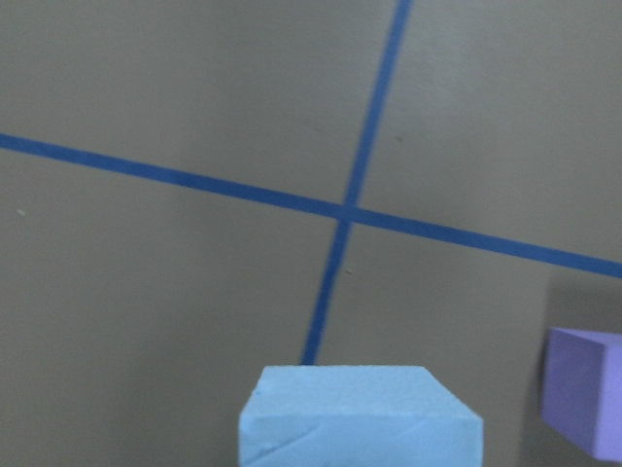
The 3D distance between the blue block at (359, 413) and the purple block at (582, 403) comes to 19.6 centimetres.
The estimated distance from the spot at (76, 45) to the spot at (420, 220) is 25.9 centimetres.
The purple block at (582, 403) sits 24.1 centimetres from the camera.
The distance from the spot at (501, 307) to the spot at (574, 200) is 8.5 centimetres.
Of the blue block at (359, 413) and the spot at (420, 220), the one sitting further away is the spot at (420, 220).
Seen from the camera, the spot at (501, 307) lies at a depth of 29.0 centimetres.
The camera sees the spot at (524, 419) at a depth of 28.6 centimetres.
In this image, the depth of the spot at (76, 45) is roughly 30.2 centimetres.
